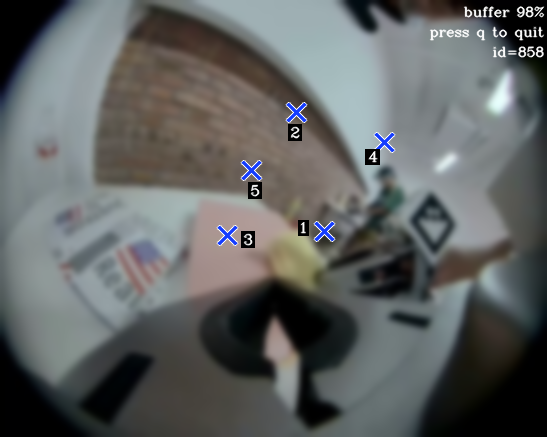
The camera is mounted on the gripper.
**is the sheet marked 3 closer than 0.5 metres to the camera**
Yep.

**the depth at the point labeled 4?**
Approximately 2.054 metres.

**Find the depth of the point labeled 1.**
The depth is 2.536 metres.

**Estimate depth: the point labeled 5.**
The depth is 0.766 metres.

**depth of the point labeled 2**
About 0.710 metres.

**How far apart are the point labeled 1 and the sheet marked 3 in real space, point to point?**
Roughly 2.606 metres in a straight line.

